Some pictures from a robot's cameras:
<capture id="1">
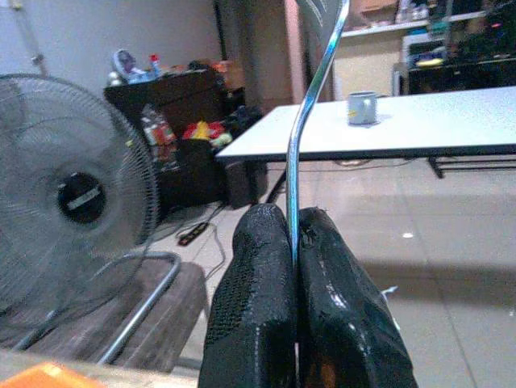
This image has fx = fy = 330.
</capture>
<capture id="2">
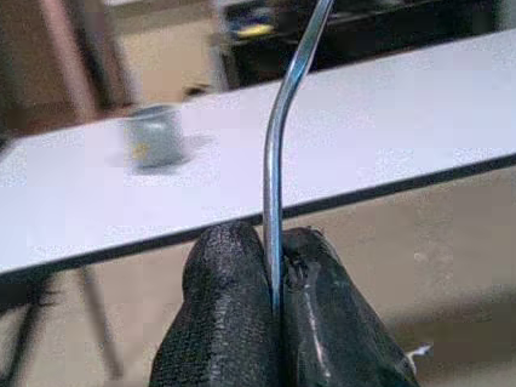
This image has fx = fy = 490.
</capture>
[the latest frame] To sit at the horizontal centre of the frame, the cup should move right.
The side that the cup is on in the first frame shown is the right.
